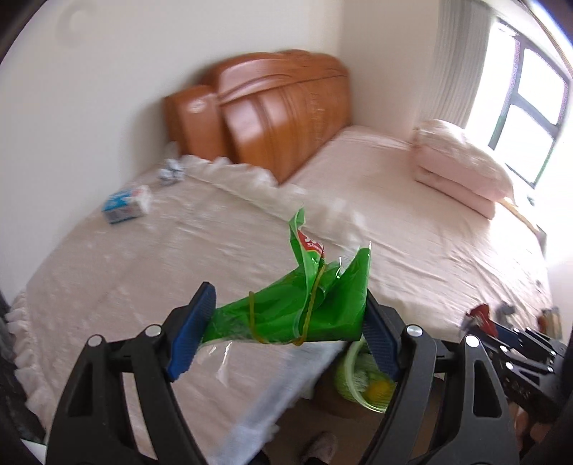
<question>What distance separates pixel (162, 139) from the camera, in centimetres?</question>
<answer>54.9 centimetres or so.</answer>
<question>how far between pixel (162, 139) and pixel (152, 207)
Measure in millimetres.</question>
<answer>approx 270 millimetres</answer>
